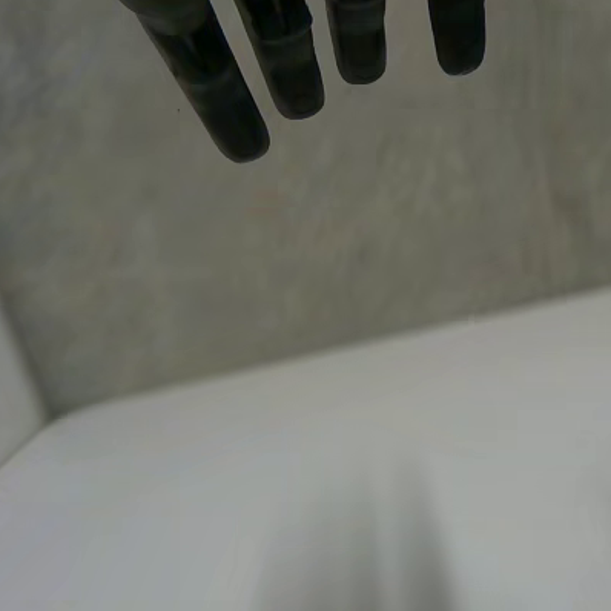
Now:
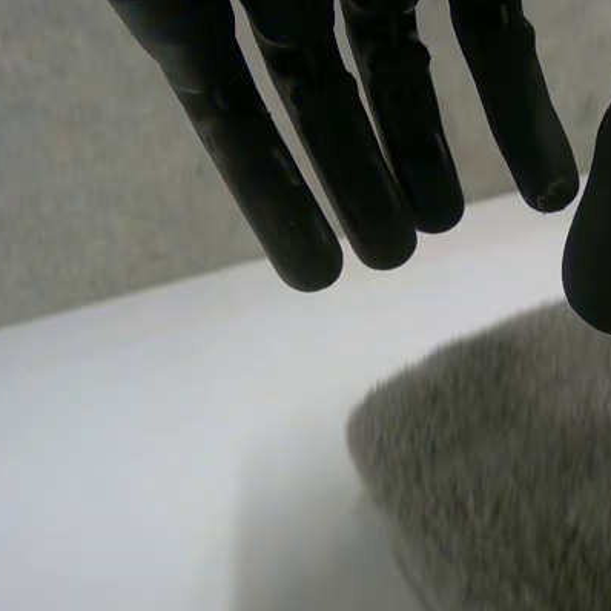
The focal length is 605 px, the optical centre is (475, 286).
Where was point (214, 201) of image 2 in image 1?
[372, 281]
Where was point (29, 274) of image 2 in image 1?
[214, 338]
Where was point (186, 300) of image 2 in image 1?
[349, 371]
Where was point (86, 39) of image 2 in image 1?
[284, 141]
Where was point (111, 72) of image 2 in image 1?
[300, 169]
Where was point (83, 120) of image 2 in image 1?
[273, 208]
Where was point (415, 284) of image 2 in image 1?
[568, 376]
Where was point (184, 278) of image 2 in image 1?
[340, 348]
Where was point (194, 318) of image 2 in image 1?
[362, 392]
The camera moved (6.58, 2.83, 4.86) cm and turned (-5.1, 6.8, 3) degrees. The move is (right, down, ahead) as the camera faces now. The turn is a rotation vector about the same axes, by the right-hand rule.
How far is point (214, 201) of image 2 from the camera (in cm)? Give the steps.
In image 1: (372, 281)
Lens distortion: small
Corrected for the turn = (372, 281) rotated by (5.1, -6.8, -3) degrees = (294, 234)
Disparity in x = 294 - 214 = 80 px
Pixels from centre = 294 - 475 = -181 px
Depth = (focal length * move right - pixels from centre * move ahead) / disparity = (605 * 6.58 - (-181) * 4.86) / 80 = (3980.9 - (-879.66)) / 80 = 4860.56 / 80 = 60.8 cm
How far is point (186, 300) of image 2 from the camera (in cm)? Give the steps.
In image 1: (349, 371)
Lens distortion: small
Corrected for the turn = (349, 371) rotated by (5.1, -6.8, -3) degrees = (277, 327)
Disparity in x = 277 - 186 = 91 px
Pixels from centre = 277 - 475 = -198 px
Depth = (focal length * move right - pixels from centre * move ahead) / disparity = (605 * 6.58 - (-198) * 4.86) / 91 = (3980.9 - (-962.28)) / 91 = 4943.18 / 91 = 54.3 cm
